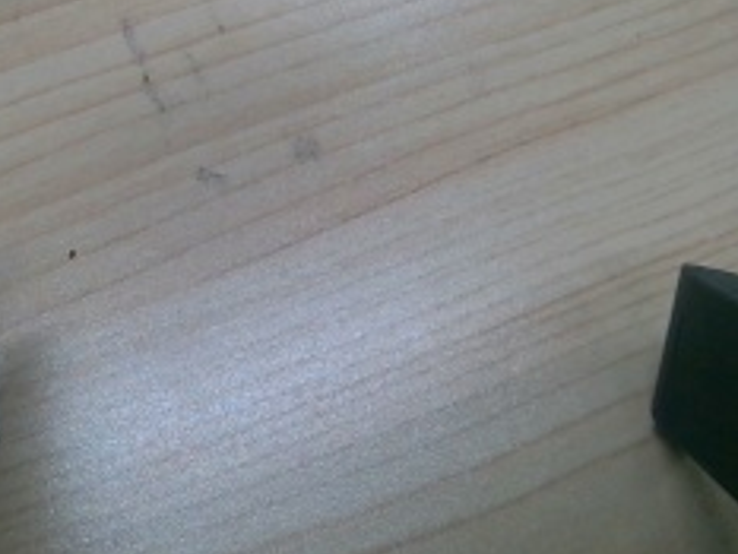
Looking through the camera, the spot at pixel (641, 327) is about 0.117 m away.
The spot at pixel (403, 178) has a depth from the camera of 0.122 m.
The spot at pixel (175, 451) lies at a distance from the spot at pixel (321, 305) of about 0.032 m.
From the look of it, the spot at pixel (321, 305) is 0.110 m from the camera.
